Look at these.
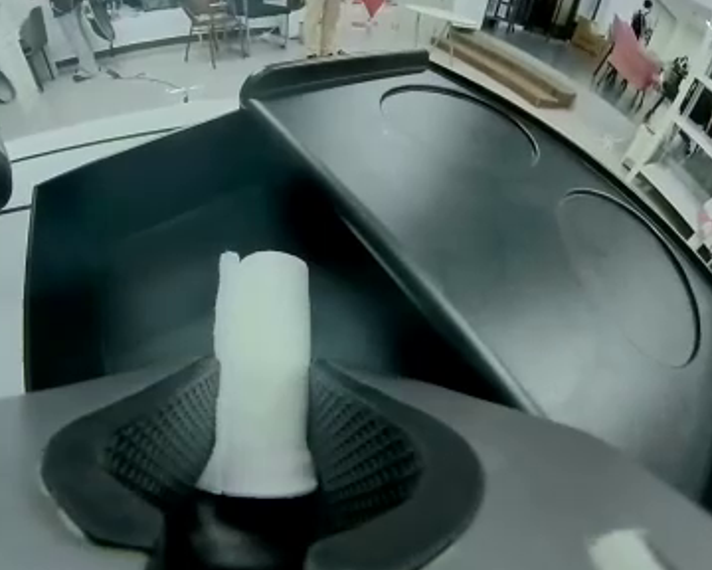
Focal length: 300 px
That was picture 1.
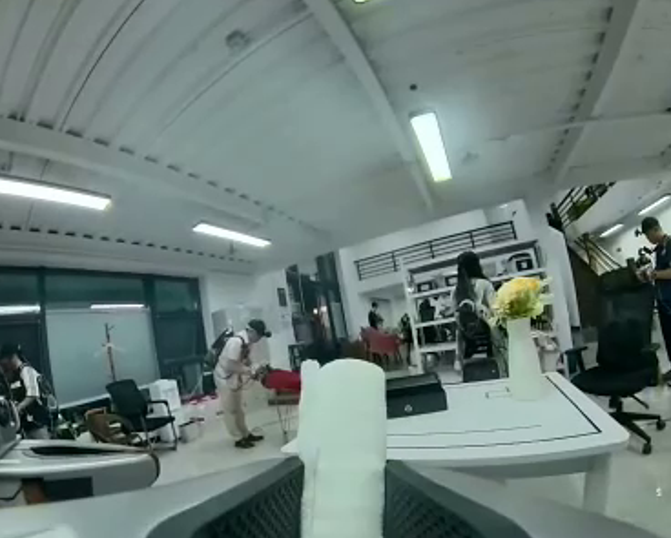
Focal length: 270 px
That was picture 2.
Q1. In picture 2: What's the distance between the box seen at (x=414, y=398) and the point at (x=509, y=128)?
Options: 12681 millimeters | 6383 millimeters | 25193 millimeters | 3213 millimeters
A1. 3213 millimeters

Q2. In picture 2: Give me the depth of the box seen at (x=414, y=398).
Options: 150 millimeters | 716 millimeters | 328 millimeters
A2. 716 millimeters

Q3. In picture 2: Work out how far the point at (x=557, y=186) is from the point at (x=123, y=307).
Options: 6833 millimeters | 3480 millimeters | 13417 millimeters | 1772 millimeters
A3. 6833 millimeters

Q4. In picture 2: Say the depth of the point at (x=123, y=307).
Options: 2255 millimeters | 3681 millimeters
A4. 3681 millimeters

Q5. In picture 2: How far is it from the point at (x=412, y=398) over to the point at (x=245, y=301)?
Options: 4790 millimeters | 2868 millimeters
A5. 4790 millimeters

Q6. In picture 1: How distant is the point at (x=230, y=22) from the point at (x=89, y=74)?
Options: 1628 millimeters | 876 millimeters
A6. 1628 millimeters

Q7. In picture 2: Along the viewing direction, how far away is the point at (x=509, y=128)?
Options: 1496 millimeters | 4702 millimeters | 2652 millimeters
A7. 2652 millimeters

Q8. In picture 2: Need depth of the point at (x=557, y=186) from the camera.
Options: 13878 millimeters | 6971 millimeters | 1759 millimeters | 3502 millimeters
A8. 3502 millimeters

